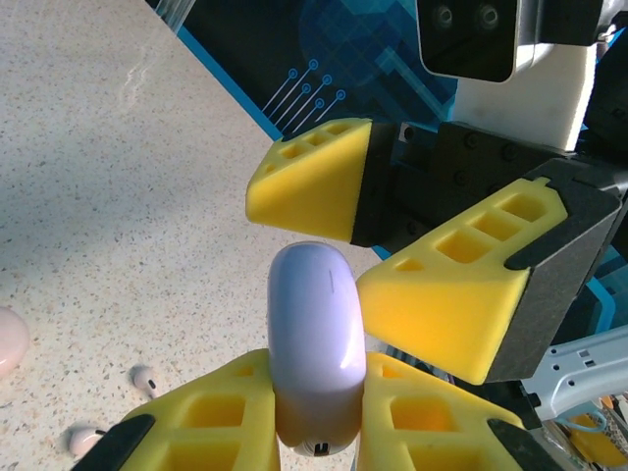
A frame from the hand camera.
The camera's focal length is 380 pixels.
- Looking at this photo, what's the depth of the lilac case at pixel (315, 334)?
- 7.2 centimeters
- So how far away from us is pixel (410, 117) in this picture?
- 65.7 centimeters
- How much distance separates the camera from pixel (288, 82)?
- 71.3 centimeters
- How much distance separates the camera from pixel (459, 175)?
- 15.3 centimeters
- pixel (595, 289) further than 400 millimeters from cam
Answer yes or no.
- yes
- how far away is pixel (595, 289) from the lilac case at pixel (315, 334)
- 76.0 centimeters
